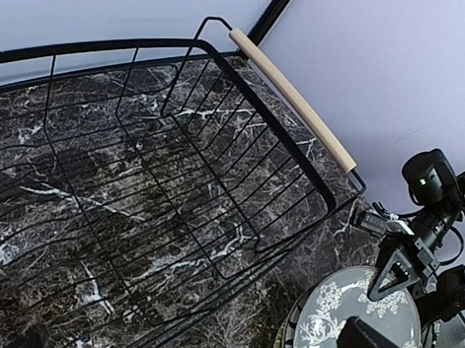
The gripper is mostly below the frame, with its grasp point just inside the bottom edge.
- how far till the fingertips are even with the wooden handle at x=267, y=66
A) 35.3in B) 14.9in C) 54.2in D) 22.9in
- B)
- How far left or right should I steer the arm to line up with the wooden handle at x=267, y=66?
A) 3.9in right B) 3.9in left
- A)
